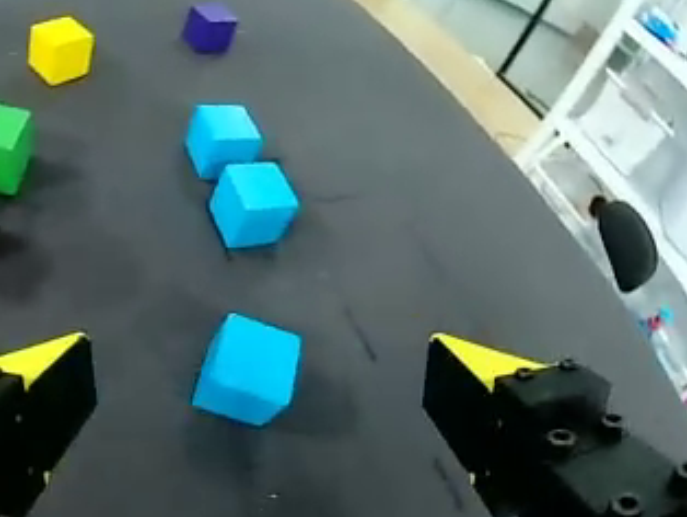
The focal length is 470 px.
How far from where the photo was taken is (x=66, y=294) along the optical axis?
168 mm

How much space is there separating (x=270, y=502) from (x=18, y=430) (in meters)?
0.118

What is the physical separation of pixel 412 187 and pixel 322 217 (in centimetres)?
9.5

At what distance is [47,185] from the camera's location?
0.191 m

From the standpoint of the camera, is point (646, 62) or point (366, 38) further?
point (646, 62)

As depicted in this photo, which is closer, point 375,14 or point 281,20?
point 281,20

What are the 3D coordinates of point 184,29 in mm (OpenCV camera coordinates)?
(-124, -181, 320)

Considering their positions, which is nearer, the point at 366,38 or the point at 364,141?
the point at 364,141

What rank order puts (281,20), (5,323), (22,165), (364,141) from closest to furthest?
1. (5,323)
2. (22,165)
3. (364,141)
4. (281,20)

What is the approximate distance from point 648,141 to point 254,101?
4.463 ft

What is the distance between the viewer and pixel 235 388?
0.506 feet

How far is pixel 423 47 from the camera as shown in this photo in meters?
2.943

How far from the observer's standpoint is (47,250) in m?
0.173

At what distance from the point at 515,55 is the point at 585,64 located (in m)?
2.250

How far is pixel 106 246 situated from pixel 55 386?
12.4cm

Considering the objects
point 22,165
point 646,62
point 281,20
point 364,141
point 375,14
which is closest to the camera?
point 22,165

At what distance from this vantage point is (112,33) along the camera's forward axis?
288 mm

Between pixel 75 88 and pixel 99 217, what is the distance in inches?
4.18

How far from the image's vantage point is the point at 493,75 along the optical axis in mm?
3315

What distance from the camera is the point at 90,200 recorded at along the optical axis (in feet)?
0.656

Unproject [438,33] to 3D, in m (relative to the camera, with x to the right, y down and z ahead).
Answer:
(0.815, -1.751, 3.342)

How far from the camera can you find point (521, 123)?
2876 mm

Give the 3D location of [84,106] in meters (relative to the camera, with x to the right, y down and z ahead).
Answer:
(-0.153, -0.087, 0.233)
